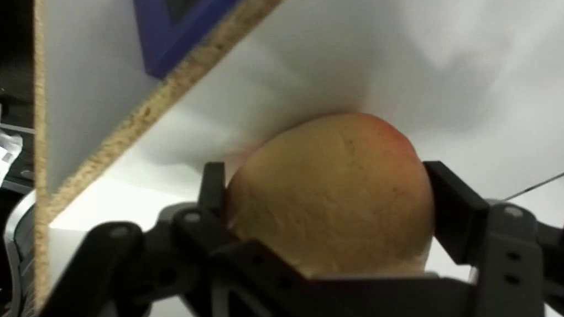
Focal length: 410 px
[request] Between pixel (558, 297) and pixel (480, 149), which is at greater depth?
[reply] That would be pixel (480, 149).
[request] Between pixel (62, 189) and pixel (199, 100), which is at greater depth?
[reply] That would be pixel (62, 189).
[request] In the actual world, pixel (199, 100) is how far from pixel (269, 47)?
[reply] roughly 1.1 in
